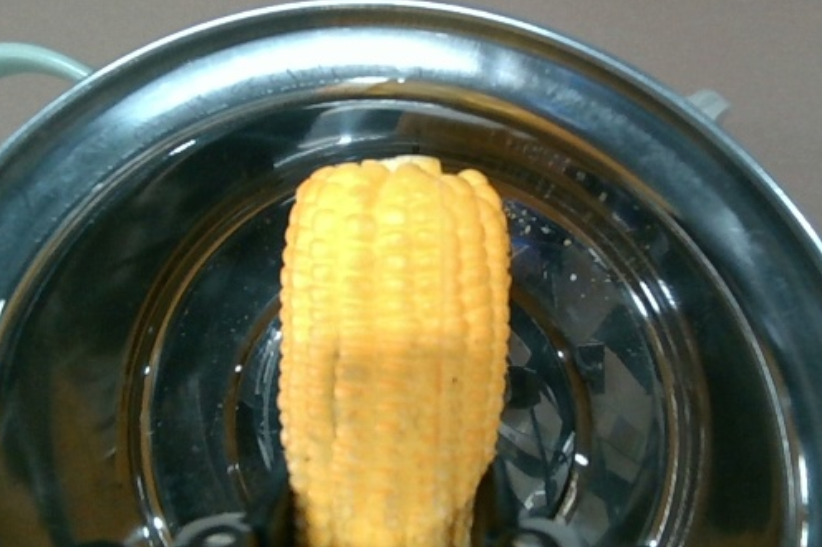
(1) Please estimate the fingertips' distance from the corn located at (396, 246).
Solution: 0.074 m
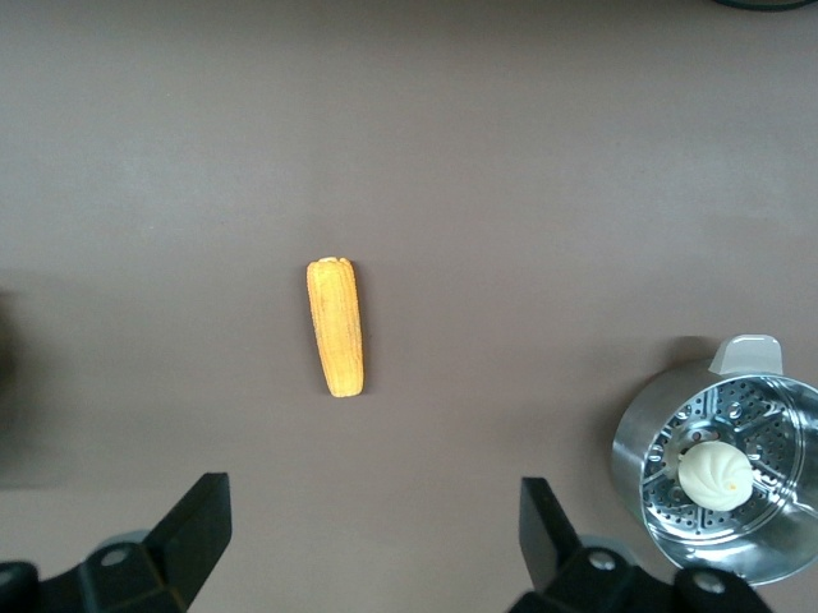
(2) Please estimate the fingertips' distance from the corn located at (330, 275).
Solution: 0.380 m
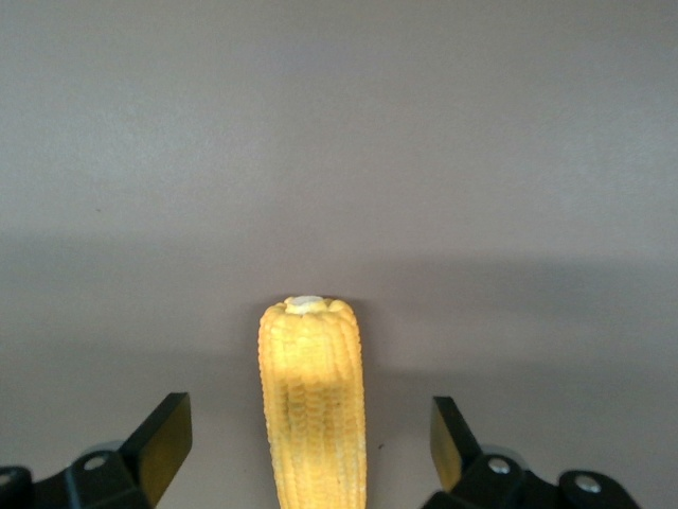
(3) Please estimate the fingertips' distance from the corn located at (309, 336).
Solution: 0.033 m
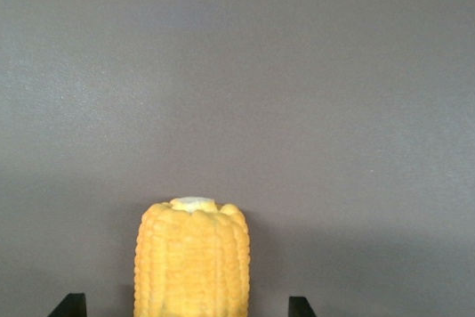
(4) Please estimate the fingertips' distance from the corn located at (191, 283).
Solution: 0.033 m
